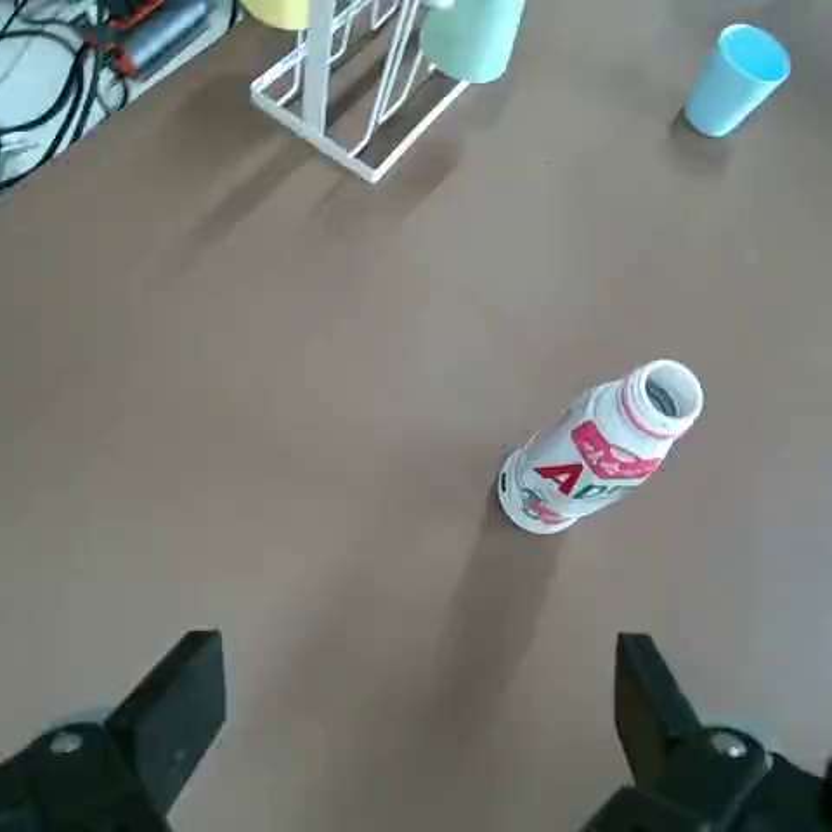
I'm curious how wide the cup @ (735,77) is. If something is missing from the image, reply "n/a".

The physical width of the cup @ (735,77) comes out to 6.7 cm.

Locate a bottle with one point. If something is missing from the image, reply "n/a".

(598,453)

